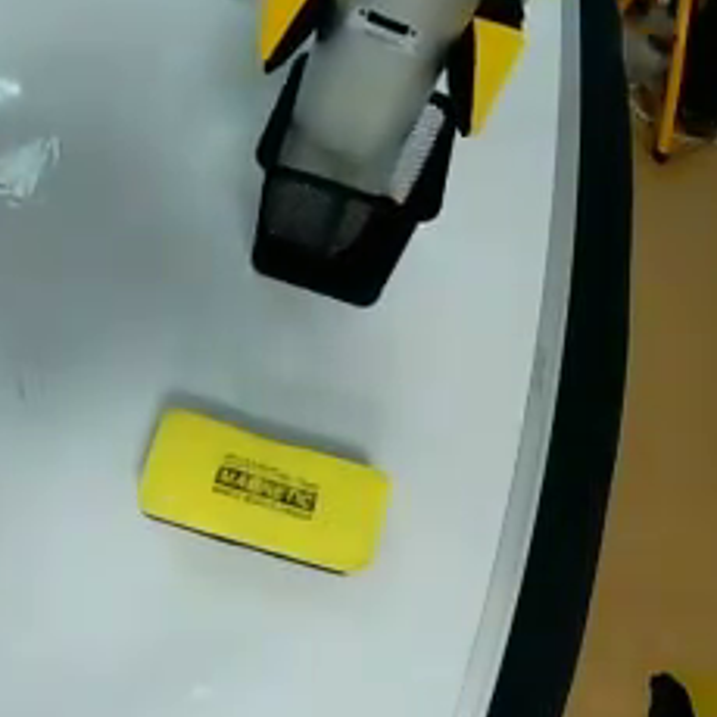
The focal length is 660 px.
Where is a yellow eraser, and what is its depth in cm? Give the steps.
Location: (232, 484)
Edges: (147, 457), (379, 529)
Apparent span = √((379 − 147)² + (529 − 457)²) = 243 px
True span ≈ 10.8 cm
Distance from the camera = focal length × true span / apparent span = 660 × 10.8 / 243 = 29.3 cm
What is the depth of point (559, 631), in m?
0.31
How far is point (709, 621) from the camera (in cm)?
112.2
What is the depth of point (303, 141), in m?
0.25
